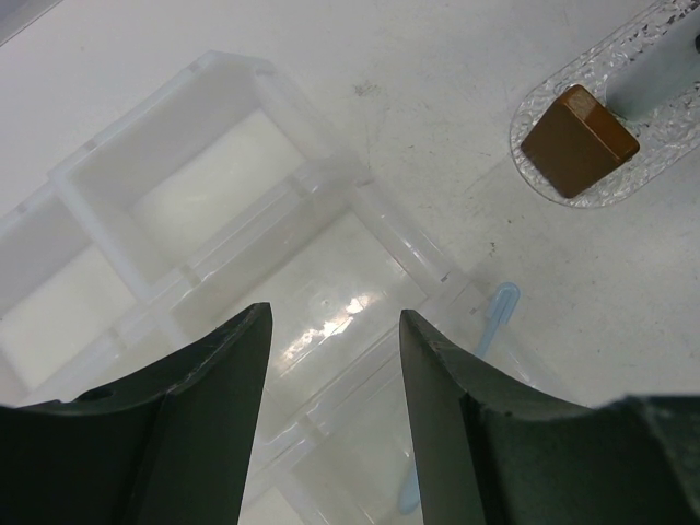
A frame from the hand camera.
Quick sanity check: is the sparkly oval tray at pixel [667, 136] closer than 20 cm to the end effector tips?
nope
